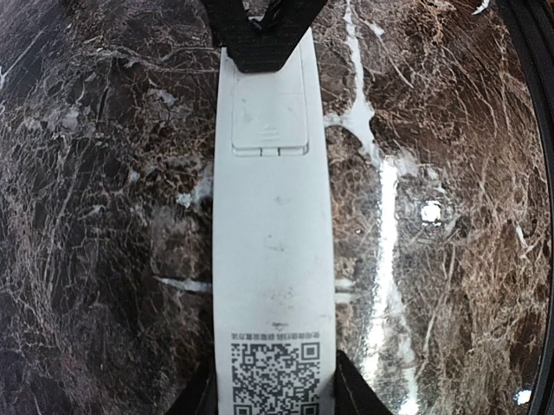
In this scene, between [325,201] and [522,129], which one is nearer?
[325,201]

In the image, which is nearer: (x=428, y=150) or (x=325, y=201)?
(x=325, y=201)

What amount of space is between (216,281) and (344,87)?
9.3cm

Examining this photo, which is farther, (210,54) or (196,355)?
(210,54)

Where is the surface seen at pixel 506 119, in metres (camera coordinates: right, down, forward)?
(0.122, -0.046, 0.115)

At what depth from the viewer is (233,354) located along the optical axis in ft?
0.252

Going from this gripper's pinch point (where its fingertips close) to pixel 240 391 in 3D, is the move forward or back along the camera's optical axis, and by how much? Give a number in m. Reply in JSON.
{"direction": "back", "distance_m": 0.018}

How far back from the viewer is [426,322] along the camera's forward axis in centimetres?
9.8

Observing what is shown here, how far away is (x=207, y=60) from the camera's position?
12.1 centimetres

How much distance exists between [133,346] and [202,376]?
4.0 cm

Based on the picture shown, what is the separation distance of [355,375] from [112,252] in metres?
0.096

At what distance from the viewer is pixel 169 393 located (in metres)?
0.093

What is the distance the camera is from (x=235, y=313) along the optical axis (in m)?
0.079

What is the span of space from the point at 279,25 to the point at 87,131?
96 millimetres

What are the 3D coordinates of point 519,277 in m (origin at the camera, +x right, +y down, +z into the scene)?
(0.114, 0.031, 0.099)

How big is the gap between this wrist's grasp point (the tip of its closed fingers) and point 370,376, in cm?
3.6

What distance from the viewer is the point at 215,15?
0.227 feet

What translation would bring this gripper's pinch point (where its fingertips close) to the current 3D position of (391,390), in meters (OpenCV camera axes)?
(0.044, 0.016, 0.000)

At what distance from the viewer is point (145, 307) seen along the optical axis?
10.0 cm

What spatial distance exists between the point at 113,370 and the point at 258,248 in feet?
0.263

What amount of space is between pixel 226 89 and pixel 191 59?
0.146ft

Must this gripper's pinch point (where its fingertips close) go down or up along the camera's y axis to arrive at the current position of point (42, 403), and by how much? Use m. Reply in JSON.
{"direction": "down", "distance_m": 0.038}

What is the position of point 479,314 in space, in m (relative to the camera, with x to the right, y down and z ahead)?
(0.087, 0.044, 0.097)

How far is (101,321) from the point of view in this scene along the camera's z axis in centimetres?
9.9

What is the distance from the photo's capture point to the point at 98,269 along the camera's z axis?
0.103 m
